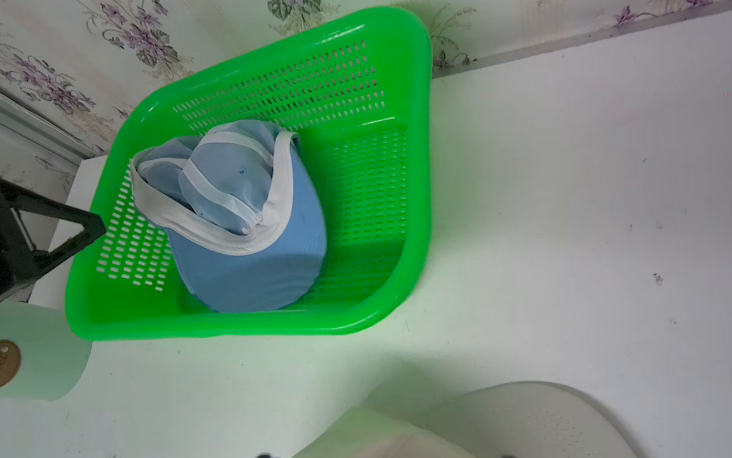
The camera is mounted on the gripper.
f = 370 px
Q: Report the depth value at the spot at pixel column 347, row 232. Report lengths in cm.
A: 37.8 cm
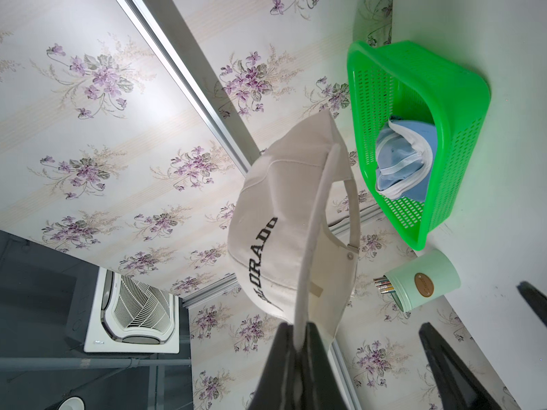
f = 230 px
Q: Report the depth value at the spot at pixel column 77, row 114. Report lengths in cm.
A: 44.9 cm
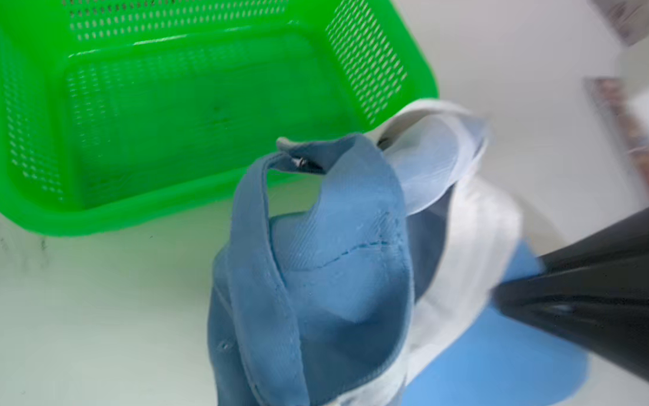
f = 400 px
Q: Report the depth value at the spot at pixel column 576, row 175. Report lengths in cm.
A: 51.7 cm
